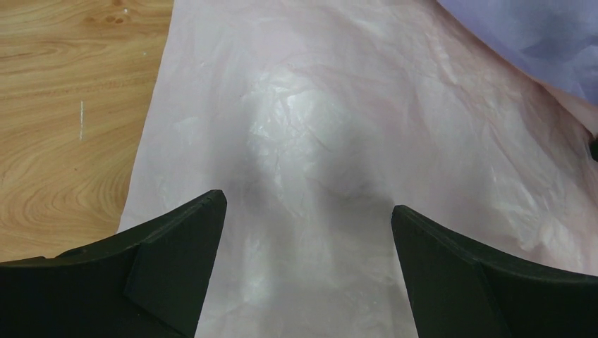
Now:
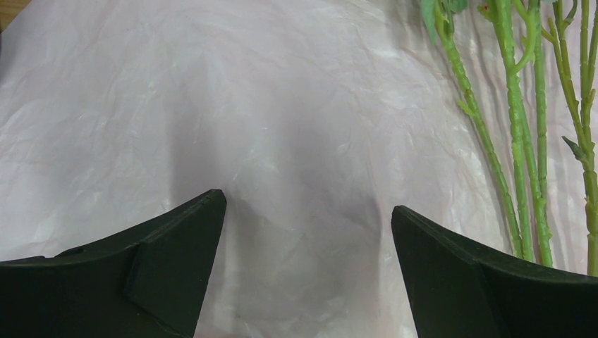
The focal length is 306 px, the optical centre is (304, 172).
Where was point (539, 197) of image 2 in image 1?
out of view
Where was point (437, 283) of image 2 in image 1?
on the gripper
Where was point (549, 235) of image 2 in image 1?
out of view
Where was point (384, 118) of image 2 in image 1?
out of view
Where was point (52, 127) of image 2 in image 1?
out of view
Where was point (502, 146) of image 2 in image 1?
out of view
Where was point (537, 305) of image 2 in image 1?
on the gripper
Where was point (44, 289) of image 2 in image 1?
on the gripper
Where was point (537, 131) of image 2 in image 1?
out of view
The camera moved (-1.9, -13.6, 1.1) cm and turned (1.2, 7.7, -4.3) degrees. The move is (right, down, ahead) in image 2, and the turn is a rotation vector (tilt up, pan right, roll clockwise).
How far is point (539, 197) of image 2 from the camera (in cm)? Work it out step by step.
Same point in image 1: out of view, so can't triangulate
Depth ≈ 19.1 cm
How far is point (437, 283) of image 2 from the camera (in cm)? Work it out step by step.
Same point in image 1: it moves with the camera, so can't triangulate
Depth ≈ 9.6 cm
